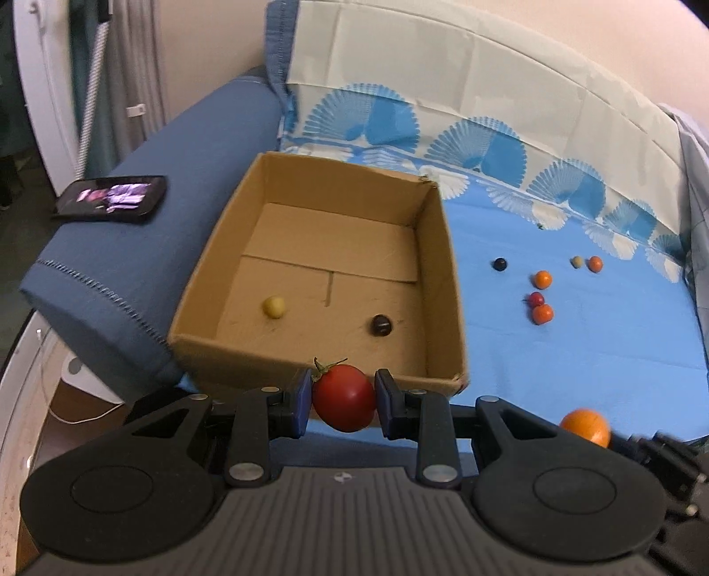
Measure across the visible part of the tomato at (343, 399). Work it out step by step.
Actual size ≈ 3.1 cm
Opposite edges: (341, 431), (347, 364)
Apparent size = √((347 − 341)² + (431 − 364)²) = 67 px
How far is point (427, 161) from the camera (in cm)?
73.4
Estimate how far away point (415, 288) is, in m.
0.476
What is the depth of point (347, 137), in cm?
71.5
